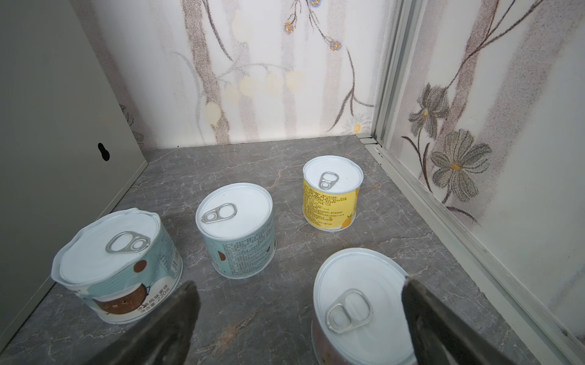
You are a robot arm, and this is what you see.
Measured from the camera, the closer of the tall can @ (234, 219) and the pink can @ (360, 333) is the pink can.
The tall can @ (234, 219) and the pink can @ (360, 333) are 0.134 m apart.
